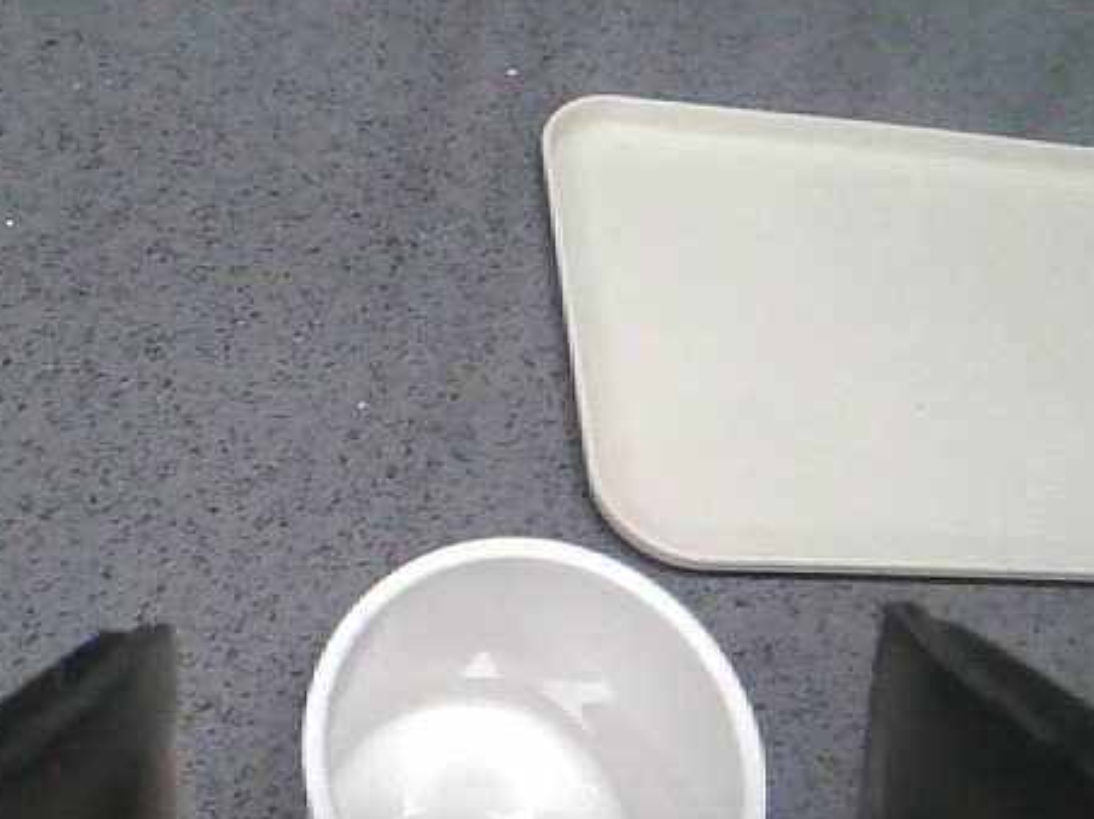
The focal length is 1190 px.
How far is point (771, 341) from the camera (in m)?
0.436
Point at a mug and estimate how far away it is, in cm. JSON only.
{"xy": [537, 767], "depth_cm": 32.3}
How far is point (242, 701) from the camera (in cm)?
32.1
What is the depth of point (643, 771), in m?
0.294
